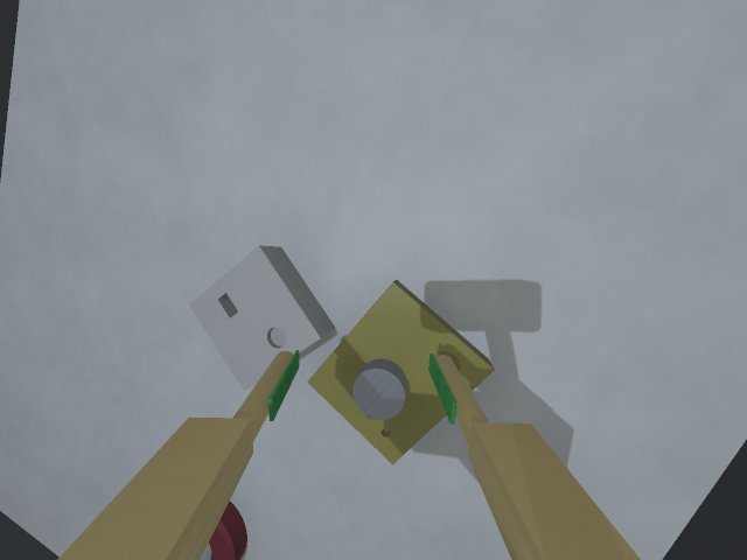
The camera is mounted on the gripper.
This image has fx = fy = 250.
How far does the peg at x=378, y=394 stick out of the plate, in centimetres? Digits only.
1.7
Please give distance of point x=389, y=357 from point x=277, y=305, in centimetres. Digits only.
9.5
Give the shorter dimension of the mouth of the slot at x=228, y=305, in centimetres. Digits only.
1.0
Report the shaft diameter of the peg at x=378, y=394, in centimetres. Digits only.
3.7
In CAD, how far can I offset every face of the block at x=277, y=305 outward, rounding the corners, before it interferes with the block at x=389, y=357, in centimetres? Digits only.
1.3
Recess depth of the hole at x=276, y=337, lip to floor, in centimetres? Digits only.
0.5
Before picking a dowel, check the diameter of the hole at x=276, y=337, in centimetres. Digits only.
1.7
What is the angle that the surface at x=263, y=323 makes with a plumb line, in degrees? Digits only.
89
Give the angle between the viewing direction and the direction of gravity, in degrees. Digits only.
14
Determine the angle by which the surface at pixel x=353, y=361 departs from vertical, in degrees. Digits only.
90
